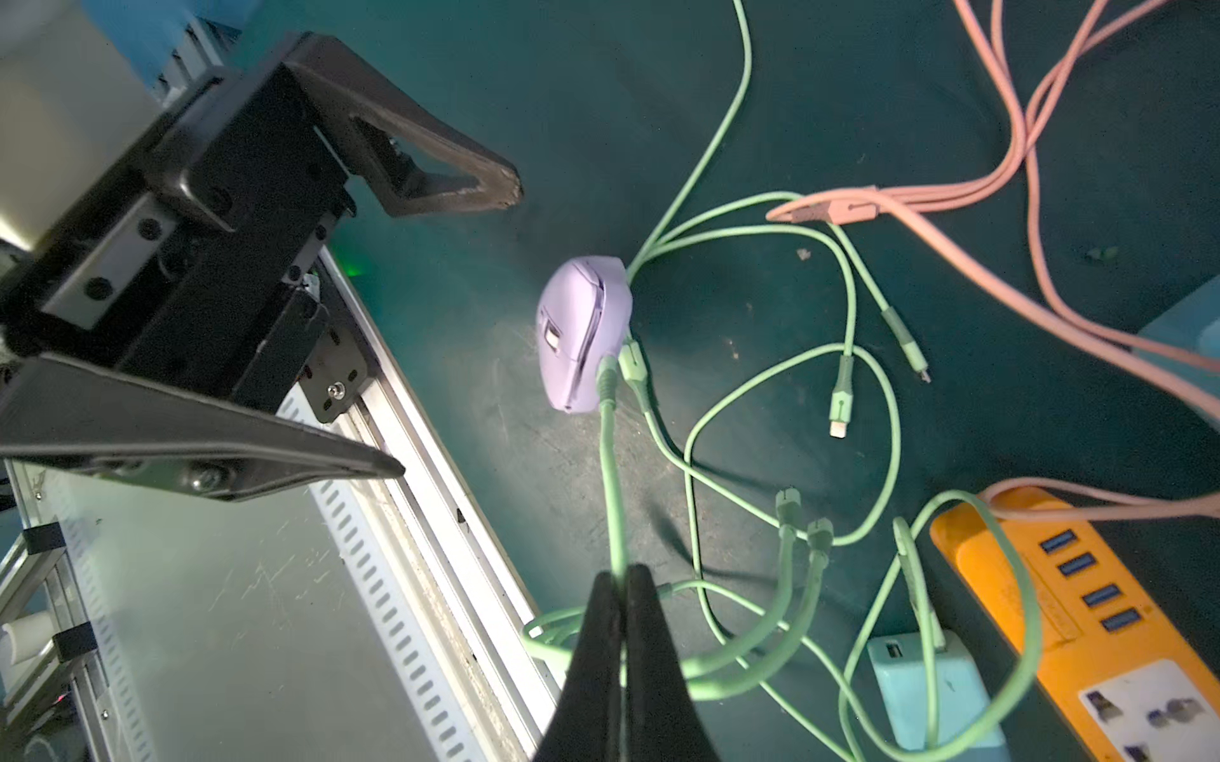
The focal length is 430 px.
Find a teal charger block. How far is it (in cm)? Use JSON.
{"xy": [896, 655], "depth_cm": 20.3}
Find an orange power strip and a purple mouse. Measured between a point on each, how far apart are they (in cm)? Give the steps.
Orange power strip: at (1107, 662), depth: about 16.8 cm
Purple mouse: at (586, 294), depth: about 17.0 cm
Difference in the image plane: about 24.5 cm
Depth difference = 17.0 - 16.8 = 0.2 cm
Straight-line distance = sqrt(difference in the image plane^2 + depth difference^2) = sqrt(24.5^2 + 0.2^2) = 24.5 cm
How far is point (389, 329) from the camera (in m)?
0.340
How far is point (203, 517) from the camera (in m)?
0.414
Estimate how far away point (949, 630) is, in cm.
20.9
